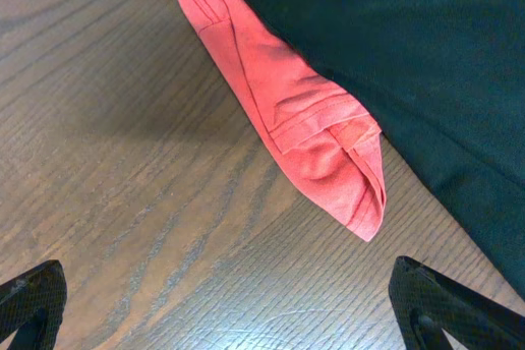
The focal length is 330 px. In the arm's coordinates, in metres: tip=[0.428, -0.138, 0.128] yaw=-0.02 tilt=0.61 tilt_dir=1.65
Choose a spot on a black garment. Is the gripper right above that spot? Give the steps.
Black garment: pixel (434, 49)
Going straight down, the gripper lands at: (240, 250)
Error right in the image ≈ 0.136 m
Error up in the image ≈ 0.137 m
Image right, in the arm's axes = (cos(yaw), sin(yaw)) = (cos(-0.02), sin(-0.02)) = (1.000, -0.020)
Image up, in the arm's axes = (-sin(yaw), cos(yaw)) = (0.020, 1.000)
Move = error right × image right + error up × image up = 0.136 × (1.000, -0.020) + 0.137 × (0.020, 1.000) = (0.139, 0.134) m
Target = tip + move = (0.428, -0.138) + (0.139, 0.134) = (0.567, -0.004) m
Length of the move = √(0.139² + 0.134²) = 0.193 m
Lined up (within 0.02 m)? 0.193 ≥ 0.02, so no
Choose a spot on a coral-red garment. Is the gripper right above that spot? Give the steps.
Coral-red garment: pixel (316, 127)
Going straight down, the gripper lands at: (240, 250)
Error right in the image ≈ 0.050 m
Error up in the image ≈ 0.079 m
Image right, in the arm's axes = (cos(yaw), sin(yaw)) = (cos(-0.02), sin(-0.02)) = (1.000, -0.020)
Image up, in the arm's axes = (-sin(yaw), cos(yaw)) = (0.020, 1.000)
Move = error right × image right + error up × image up = 0.050 × (1.000, -0.020) + 0.079 × (0.020, 1.000) = (0.052, 0.078) m
Target = tip + move = (0.428, -0.138) + (0.052, 0.078) = (0.480, -0.060) m
Length of the move = √(0.052² + 0.078²) = 0.094 m
Lined up (within 0.02 m)? 0.094 ≥ 0.02, so no
